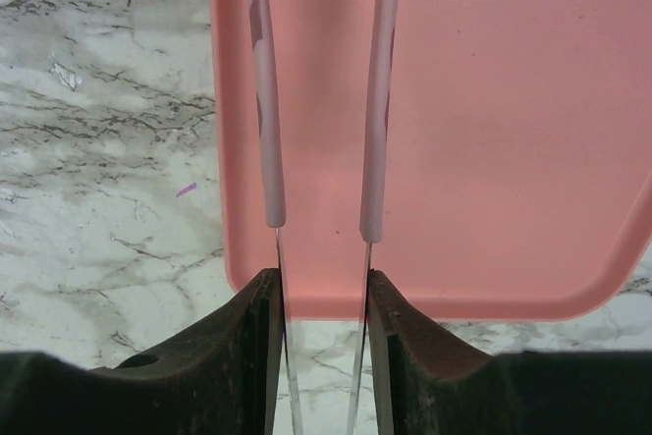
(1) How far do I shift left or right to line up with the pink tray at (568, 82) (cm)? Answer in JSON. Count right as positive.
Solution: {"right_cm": 10.5}
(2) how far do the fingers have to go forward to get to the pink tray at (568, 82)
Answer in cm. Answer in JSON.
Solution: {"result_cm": 8.5}
